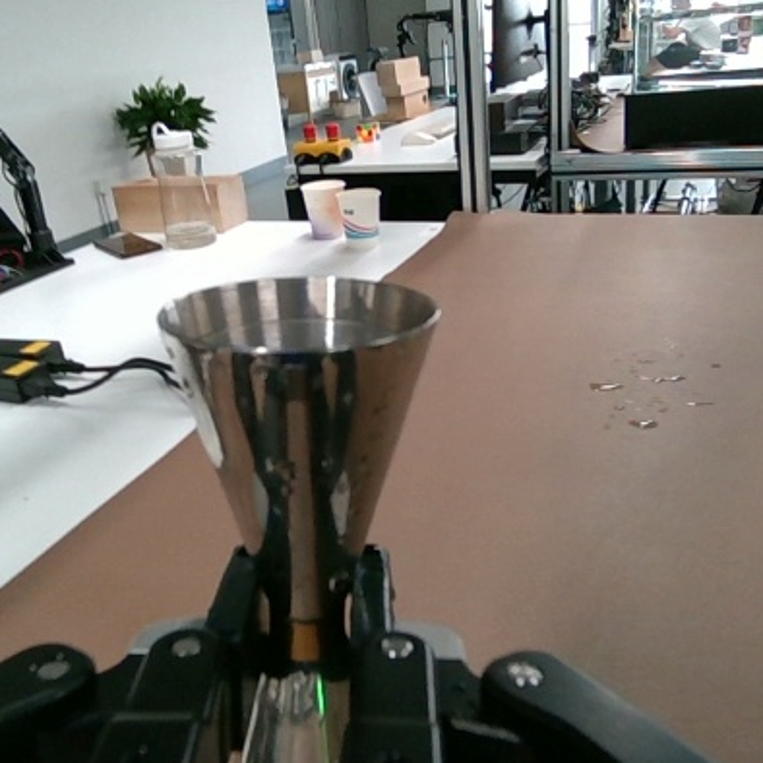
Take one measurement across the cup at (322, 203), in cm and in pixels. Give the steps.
Actual size ≈ 9.6 cm
Endpoints: (322, 181), (322, 239)
Apparent size = 239 − 181 = 58 px
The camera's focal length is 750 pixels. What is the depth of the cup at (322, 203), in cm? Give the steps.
Depth = focal length × actual size / apparent size = 750 × 9.6 / 58 = 124.1 cm
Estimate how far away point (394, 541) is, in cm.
48.2
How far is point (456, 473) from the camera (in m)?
0.547
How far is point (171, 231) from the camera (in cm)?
131.2
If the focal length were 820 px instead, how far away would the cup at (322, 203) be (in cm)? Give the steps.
Depth = focal length × actual size / apparent size = 820 × 9.6 / 58 = 135.7 cm
